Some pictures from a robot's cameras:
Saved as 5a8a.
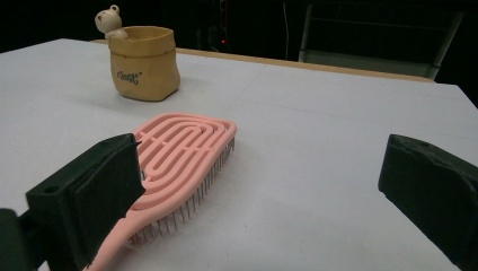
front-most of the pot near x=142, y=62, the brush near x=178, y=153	the brush
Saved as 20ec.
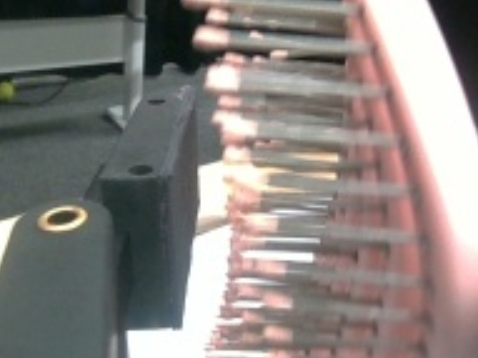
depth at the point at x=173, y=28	2.200 m
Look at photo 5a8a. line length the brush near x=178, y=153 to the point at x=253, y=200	0.064 m
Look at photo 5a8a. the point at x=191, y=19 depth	1.660 m
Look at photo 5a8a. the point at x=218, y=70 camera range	0.406 m
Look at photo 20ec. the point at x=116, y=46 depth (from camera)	1.690 m
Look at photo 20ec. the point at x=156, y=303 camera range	0.086 m
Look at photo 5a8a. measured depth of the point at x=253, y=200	0.179 m
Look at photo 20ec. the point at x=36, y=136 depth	1.765 m
